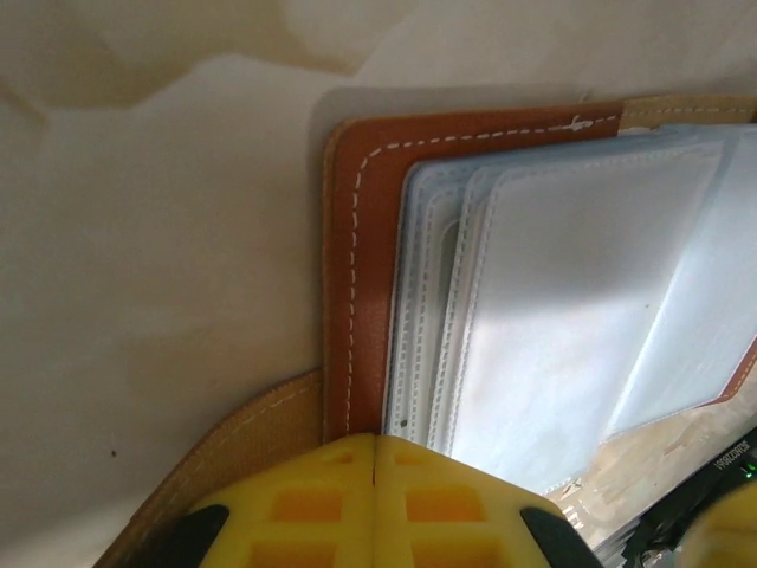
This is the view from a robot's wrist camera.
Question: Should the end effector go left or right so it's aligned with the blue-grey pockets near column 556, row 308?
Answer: right

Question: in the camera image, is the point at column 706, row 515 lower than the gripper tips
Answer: yes

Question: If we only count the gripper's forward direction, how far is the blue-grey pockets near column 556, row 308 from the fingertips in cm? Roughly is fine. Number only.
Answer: 1

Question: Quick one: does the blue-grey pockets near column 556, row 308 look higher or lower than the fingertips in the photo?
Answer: higher

